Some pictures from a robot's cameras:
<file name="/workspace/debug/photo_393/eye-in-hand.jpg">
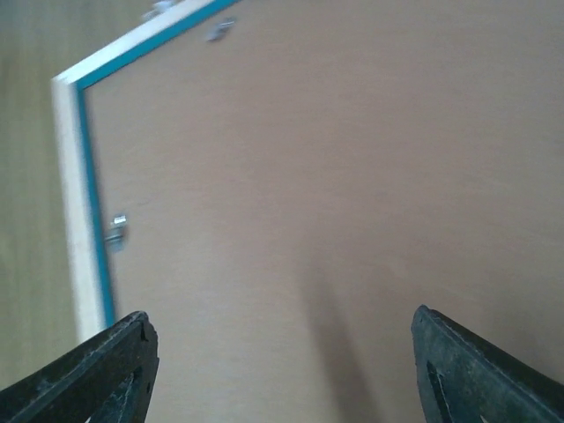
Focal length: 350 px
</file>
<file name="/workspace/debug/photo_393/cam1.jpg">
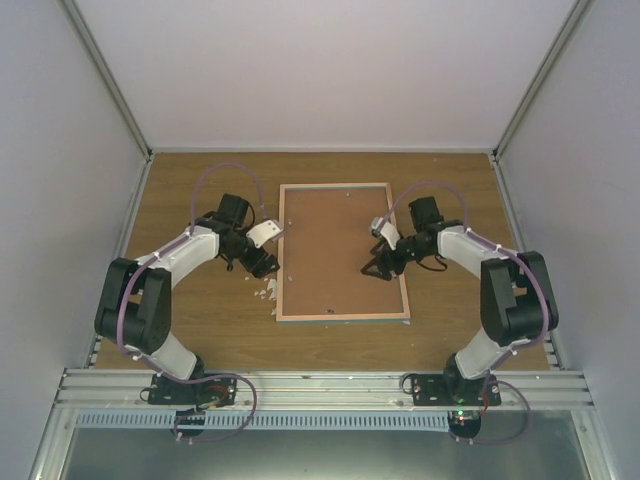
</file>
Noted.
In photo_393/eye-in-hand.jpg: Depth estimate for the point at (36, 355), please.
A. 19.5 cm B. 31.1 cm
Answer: A
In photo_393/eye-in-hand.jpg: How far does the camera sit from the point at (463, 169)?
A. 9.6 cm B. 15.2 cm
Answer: B
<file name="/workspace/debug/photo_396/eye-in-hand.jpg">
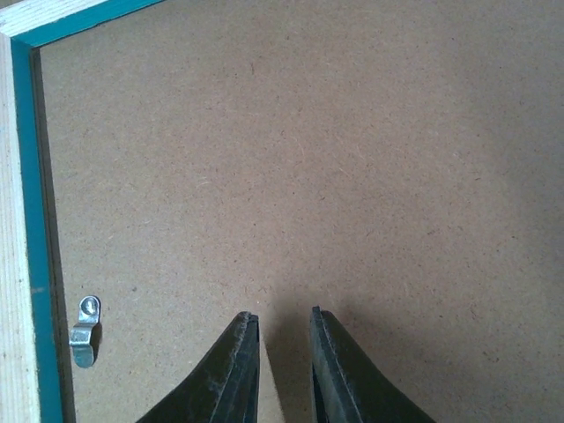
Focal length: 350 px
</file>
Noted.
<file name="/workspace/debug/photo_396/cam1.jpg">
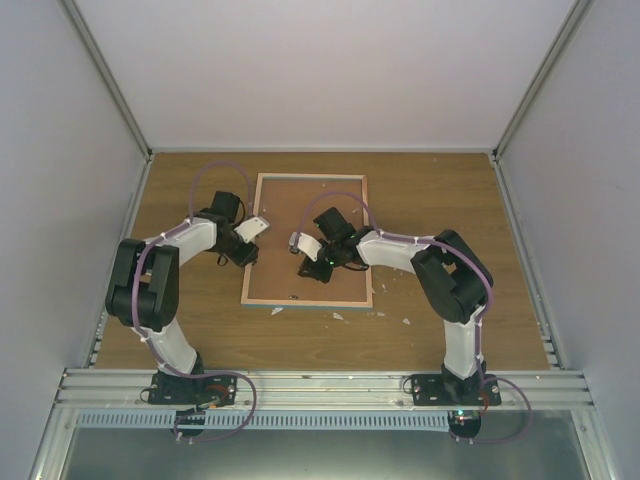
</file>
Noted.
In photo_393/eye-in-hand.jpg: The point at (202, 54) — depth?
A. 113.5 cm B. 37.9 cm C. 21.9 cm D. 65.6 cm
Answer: C
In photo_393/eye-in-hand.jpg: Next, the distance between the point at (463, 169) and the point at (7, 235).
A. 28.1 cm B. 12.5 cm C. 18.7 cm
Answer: A
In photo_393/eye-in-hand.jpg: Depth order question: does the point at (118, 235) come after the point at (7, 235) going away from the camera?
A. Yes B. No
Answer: B
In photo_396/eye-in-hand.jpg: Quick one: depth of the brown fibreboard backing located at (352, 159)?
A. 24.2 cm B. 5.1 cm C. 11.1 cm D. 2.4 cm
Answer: C
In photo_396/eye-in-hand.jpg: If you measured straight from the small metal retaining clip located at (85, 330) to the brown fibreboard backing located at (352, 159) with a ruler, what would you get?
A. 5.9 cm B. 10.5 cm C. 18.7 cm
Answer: B
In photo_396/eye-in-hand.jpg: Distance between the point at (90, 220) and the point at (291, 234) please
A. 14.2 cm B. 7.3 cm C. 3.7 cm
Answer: B
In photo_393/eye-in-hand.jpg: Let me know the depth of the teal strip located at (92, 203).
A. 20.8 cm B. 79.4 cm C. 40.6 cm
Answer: A
